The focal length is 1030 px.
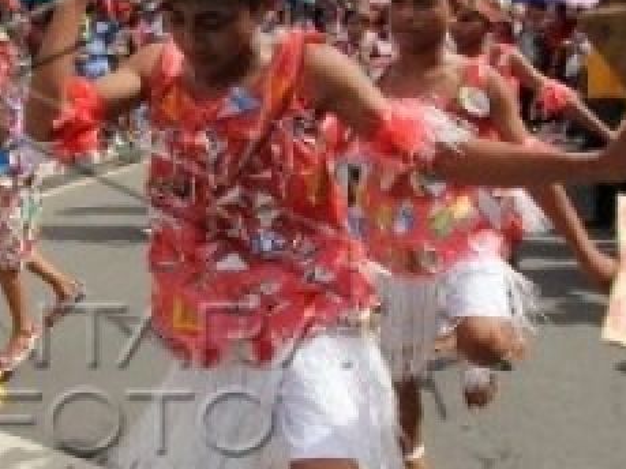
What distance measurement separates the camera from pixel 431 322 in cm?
384

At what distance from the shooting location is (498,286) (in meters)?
3.78

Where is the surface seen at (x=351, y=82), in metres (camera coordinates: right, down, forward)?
(0.08, -0.35, 2.38)

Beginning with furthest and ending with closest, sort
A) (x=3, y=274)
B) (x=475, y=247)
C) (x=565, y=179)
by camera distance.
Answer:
(x=3, y=274)
(x=475, y=247)
(x=565, y=179)

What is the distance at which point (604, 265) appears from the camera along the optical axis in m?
3.22

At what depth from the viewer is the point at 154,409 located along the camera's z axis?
269 centimetres

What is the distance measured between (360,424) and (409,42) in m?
1.78

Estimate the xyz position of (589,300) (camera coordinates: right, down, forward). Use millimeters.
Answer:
(1671, 394, 6842)

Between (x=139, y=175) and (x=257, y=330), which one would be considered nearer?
(x=257, y=330)

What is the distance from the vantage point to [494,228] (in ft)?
13.3

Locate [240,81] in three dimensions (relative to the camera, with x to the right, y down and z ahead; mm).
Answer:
(-172, -366, 2439)

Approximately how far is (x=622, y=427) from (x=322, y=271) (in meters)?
2.63

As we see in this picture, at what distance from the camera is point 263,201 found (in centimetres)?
248

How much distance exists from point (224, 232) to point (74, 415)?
2.25m

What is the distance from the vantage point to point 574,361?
5619mm

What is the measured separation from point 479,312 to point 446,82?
2.78ft

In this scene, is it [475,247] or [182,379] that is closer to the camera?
[182,379]

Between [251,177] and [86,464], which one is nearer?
[251,177]

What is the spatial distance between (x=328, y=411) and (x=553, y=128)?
352 inches

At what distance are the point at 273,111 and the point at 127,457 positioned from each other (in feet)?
3.37

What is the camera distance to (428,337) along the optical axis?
3.83m

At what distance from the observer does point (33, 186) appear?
16.2 ft

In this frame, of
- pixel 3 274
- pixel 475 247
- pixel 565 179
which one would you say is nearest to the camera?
pixel 565 179
